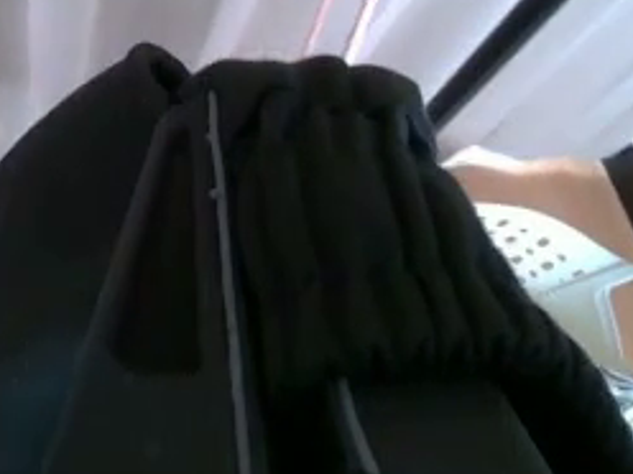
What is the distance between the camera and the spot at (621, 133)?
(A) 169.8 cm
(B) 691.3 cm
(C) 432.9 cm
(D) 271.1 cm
(A)
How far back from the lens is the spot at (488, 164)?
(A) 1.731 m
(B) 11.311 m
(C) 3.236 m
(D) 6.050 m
(A)
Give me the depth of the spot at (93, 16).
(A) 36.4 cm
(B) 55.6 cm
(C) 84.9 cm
(C)
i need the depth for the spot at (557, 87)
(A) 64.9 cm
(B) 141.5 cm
(B)
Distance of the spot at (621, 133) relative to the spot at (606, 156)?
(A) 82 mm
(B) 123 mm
(B)
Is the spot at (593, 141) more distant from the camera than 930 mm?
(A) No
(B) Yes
(B)
